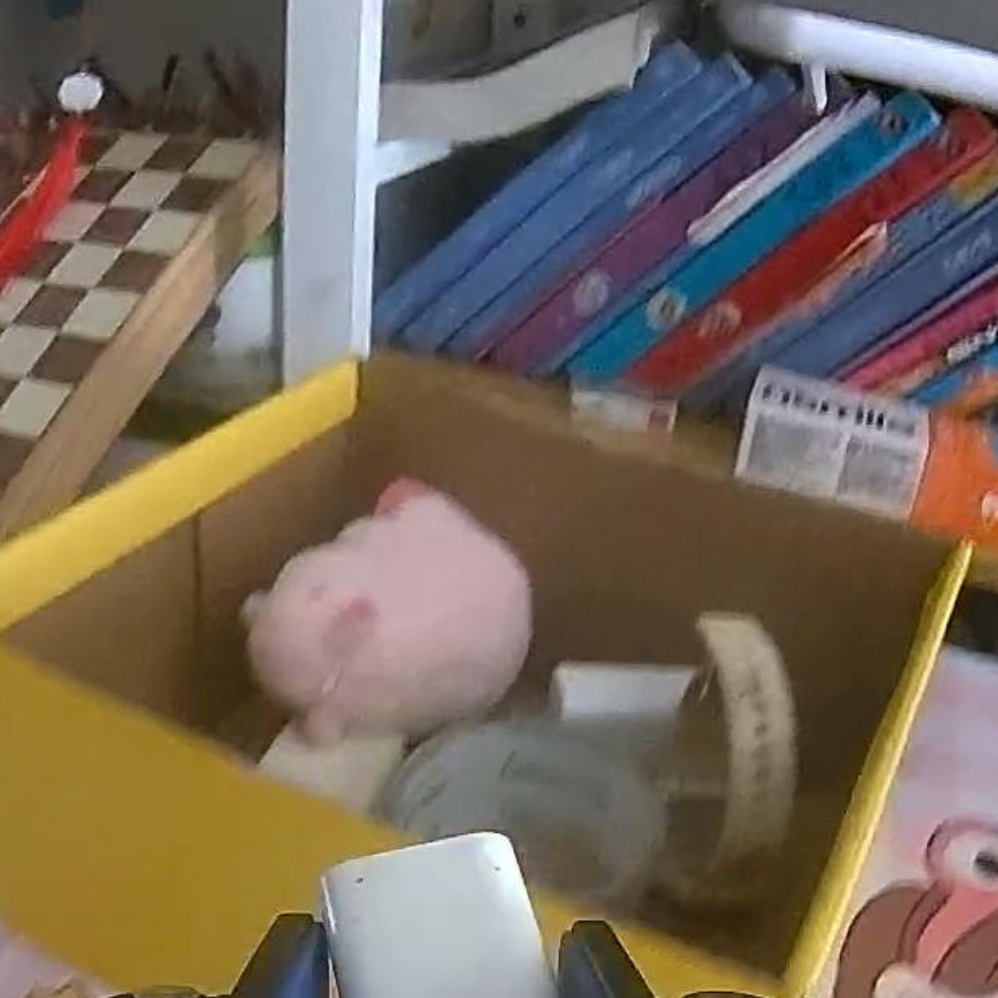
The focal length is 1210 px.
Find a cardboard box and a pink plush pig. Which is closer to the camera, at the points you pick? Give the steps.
Cardboard box: pixel (102, 719), depth ~ 27.3 cm
Pink plush pig: pixel (398, 625), depth ~ 38.2 cm
Depths: 27.3 < 38.2
Closer: cardboard box
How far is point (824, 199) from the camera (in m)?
0.533
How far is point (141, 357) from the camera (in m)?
0.559
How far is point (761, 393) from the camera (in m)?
0.553
